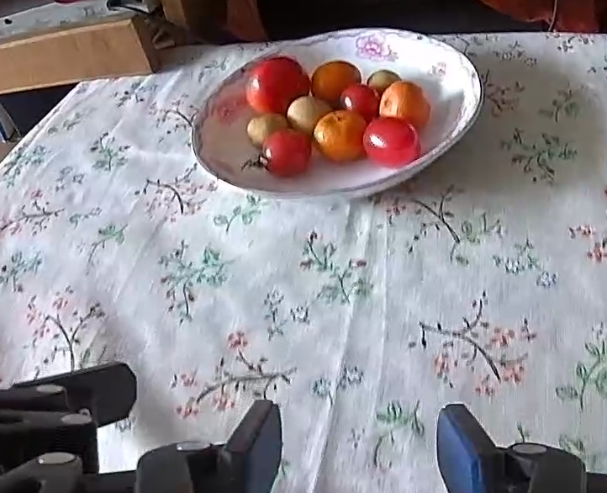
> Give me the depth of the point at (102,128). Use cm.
~48.9 cm.
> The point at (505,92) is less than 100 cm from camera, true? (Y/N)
Y.
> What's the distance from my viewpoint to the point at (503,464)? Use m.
~0.097 m.
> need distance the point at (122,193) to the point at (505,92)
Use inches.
~10.7 in.
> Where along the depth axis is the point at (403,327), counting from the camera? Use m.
~0.298 m.
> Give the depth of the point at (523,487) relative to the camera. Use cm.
~9.0 cm.
